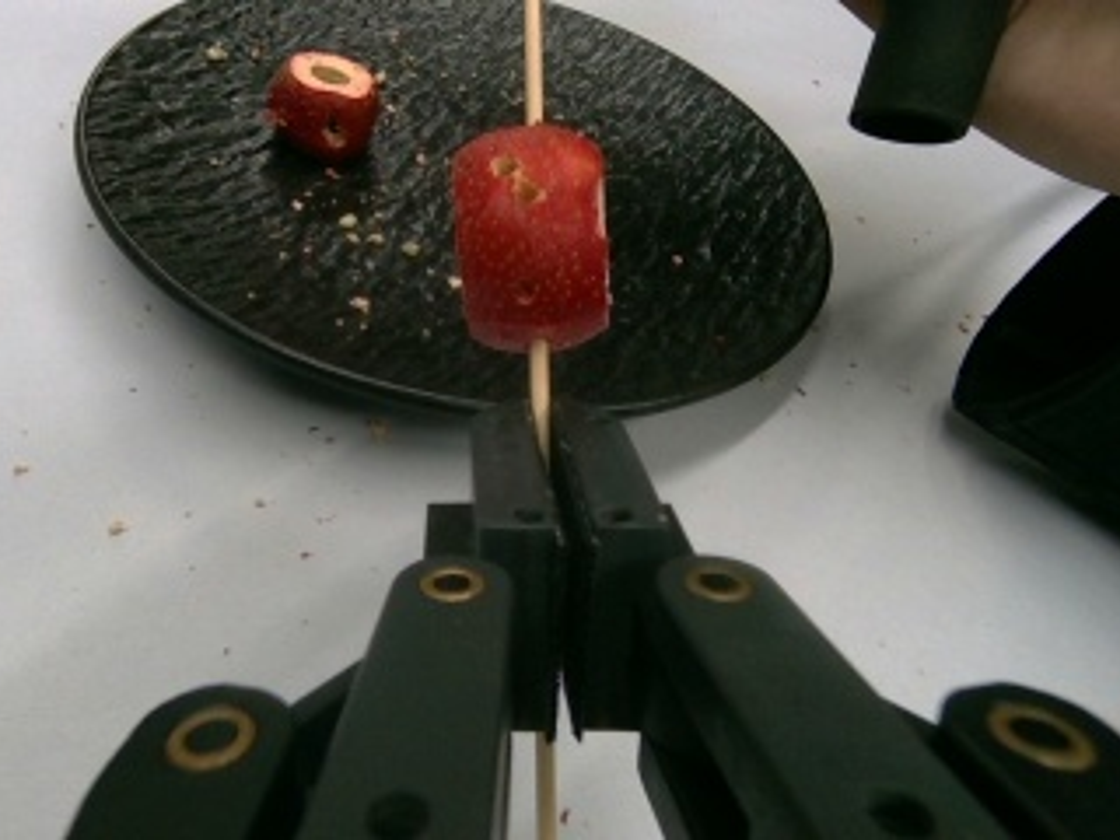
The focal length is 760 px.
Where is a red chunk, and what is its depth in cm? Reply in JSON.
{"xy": [530, 166], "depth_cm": 8.2}
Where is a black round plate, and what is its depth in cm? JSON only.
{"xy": [222, 208], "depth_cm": 18.9}
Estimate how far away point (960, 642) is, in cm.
16.3
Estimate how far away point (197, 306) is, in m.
0.15
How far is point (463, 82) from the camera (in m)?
0.26
